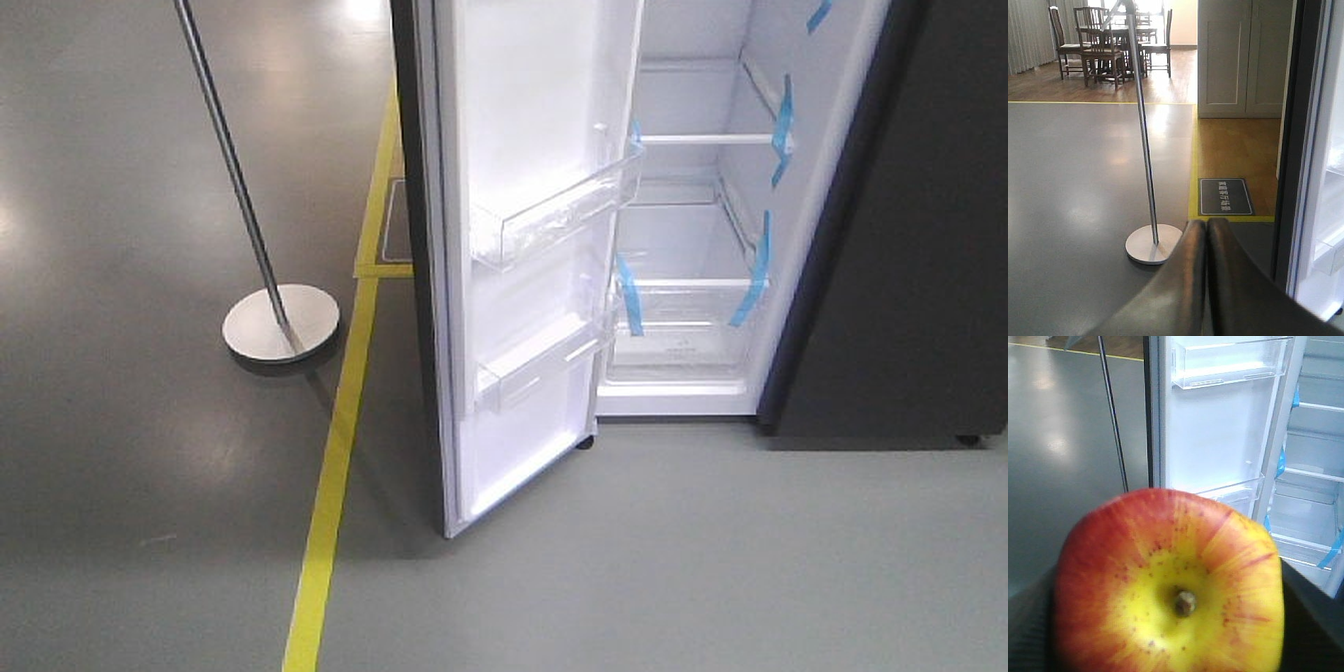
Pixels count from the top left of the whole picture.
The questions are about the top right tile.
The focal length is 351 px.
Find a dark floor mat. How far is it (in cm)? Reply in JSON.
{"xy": [1227, 196], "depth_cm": 202.8}
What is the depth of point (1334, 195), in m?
0.914
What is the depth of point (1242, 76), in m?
3.391
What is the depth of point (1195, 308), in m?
0.068
